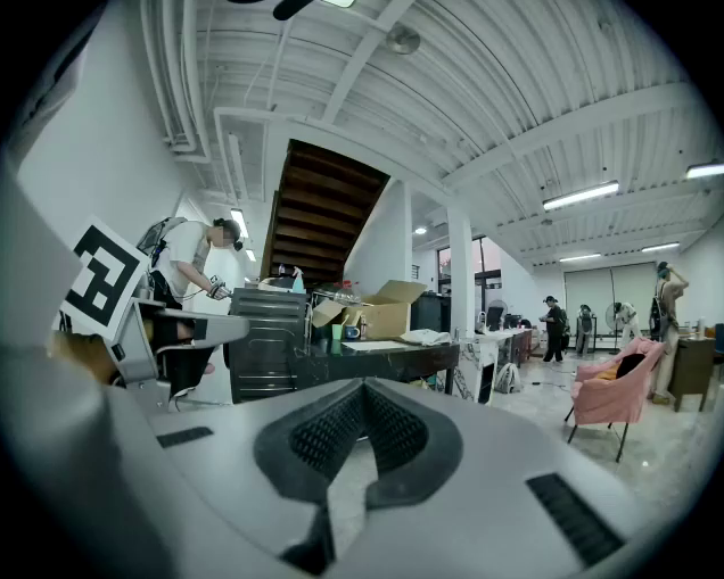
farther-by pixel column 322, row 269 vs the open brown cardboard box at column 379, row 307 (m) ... 1.67
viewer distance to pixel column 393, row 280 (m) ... 1.90
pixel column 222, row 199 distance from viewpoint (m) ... 2.07
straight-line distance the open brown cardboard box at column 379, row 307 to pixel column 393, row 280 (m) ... 0.68
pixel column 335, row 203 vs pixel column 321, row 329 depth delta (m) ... 1.00
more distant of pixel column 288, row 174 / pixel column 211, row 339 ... pixel column 288, row 174
